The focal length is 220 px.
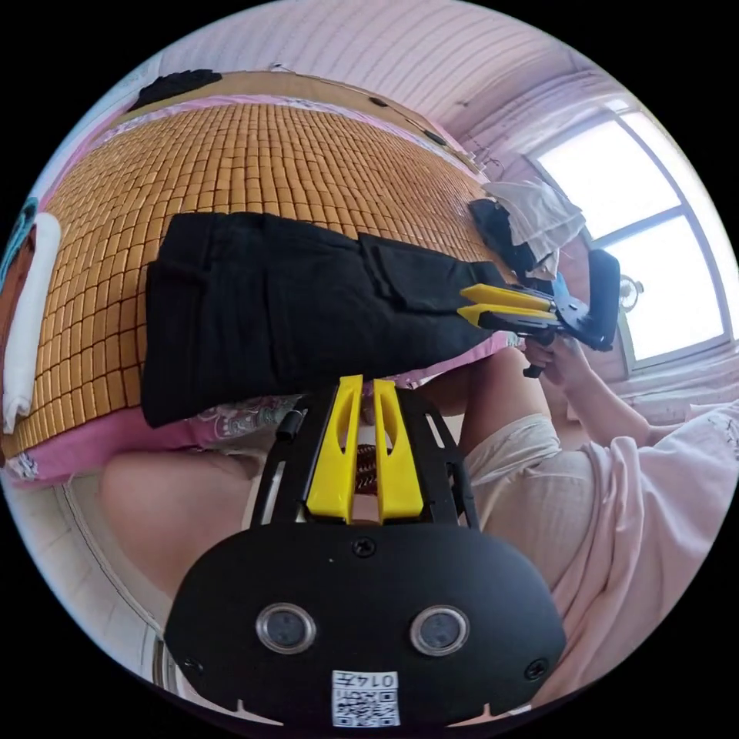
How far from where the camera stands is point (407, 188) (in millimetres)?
477

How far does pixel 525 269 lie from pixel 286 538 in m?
0.969

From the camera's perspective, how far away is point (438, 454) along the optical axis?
7.8 cm

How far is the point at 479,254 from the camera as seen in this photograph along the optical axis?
0.592m

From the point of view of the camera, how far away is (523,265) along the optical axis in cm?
63.5

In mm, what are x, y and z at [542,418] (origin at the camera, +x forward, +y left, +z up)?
(376, -359, -84)

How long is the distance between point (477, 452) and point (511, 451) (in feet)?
0.216

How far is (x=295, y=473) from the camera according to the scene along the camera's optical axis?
6.9 centimetres

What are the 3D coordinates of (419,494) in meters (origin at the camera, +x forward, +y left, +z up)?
(0.065, -0.015, -0.038)

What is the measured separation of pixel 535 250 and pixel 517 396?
0.571 metres

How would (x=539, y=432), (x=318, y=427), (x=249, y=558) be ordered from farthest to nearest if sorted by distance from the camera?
(x=539, y=432) > (x=318, y=427) > (x=249, y=558)

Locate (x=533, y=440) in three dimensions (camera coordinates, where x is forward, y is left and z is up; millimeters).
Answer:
(341, -308, -118)

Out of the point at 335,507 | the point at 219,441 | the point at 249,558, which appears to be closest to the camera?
the point at 249,558

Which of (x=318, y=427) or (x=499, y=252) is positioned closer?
(x=318, y=427)

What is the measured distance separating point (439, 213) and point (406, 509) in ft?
2.409

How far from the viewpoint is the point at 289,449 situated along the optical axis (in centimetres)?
7.7

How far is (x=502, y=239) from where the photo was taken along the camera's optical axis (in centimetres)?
60.1

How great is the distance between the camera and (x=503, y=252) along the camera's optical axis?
63.7 cm

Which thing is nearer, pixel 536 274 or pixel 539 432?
pixel 539 432

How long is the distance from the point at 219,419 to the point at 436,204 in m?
0.767

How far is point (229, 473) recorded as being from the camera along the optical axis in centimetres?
22.8

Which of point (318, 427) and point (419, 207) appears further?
point (419, 207)

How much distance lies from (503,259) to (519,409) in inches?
24.28
